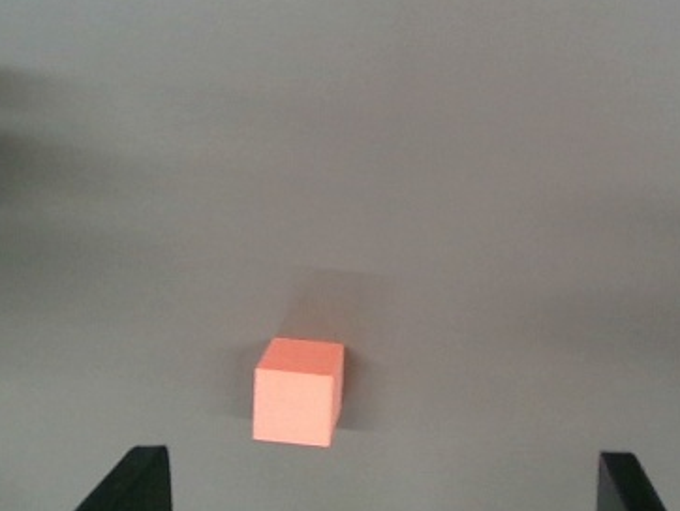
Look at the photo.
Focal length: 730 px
Input: Pick the farther one: point (352, 402) or point (618, 42).
Output: point (352, 402)
Input: Kindly provide the distance between point (618, 42) and point (337, 356).
Output: 335 millimetres
Input: Need depth of point (265, 414) from the camera.
Output: 587 millimetres
Input: Which has more distance from the camera: point (387, 55) or point (352, 376)?
Output: point (352, 376)
Input: Could you check if point (335, 87) is closer to the camera than 900 millimetres?
Output: yep
Input: Is the separation between point (337, 356) and the camera under 330 millimetres?
Output: nope
Input: Estimate the real-world distance between point (387, 55) and point (352, 402).
Output: 297 millimetres
